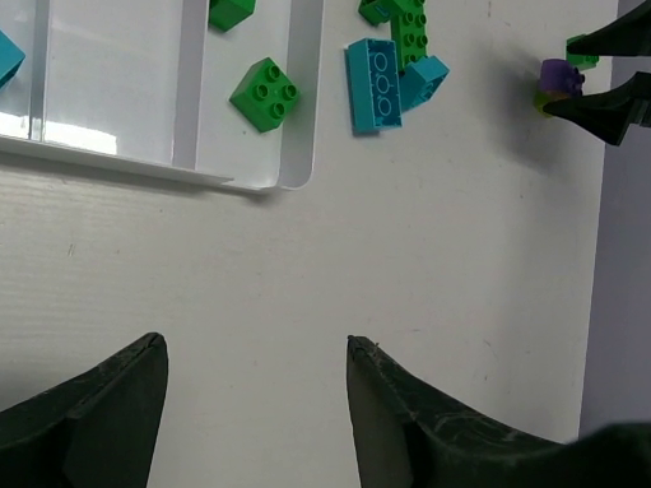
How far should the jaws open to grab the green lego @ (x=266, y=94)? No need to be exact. Measured across, the green lego @ (x=266, y=94) comes to 4 centimetres.
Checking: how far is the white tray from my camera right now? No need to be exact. The depth at the white tray is 28 centimetres.
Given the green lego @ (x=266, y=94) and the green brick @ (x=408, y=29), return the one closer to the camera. Out of the green lego @ (x=266, y=94) and the green brick @ (x=408, y=29), closest to the camera is the green lego.
